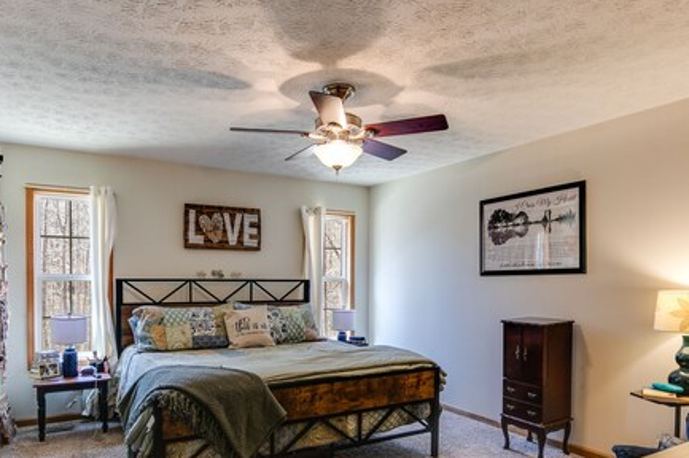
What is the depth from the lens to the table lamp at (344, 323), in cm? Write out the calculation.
Opposite edges: (343, 309), (343, 341)
Actual span across the view ≈ 36.4 cm
Apparent span = 341 - 309 = 32 px
Focal length ≈ 500 px
Depth = focal length · actual span / apparent span = 500 · 36.4 / 32 = 568.8 cm
